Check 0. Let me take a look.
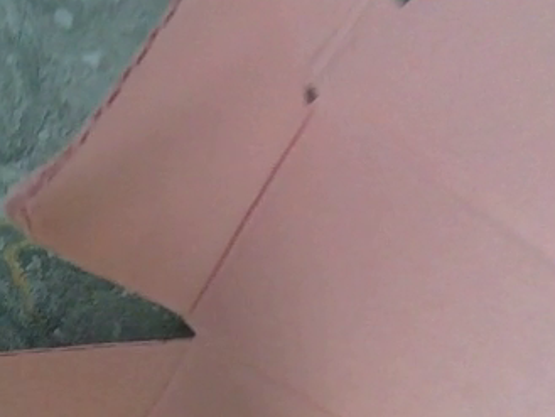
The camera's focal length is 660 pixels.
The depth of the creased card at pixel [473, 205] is 11 cm.
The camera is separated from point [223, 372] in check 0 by 10 cm.
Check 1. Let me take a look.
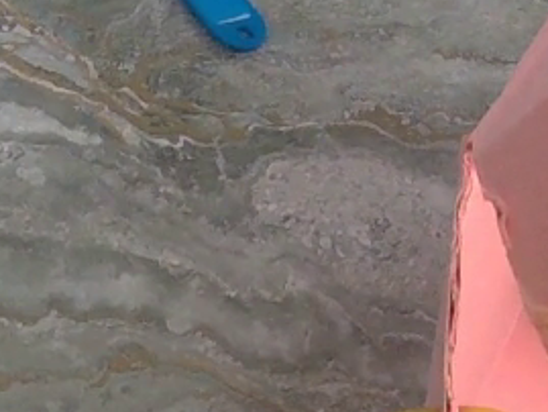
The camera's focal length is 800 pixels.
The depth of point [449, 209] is 26 cm.
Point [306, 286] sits 23 cm from the camera.
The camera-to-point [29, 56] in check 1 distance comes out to 25 cm.
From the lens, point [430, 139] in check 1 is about 28 cm away.
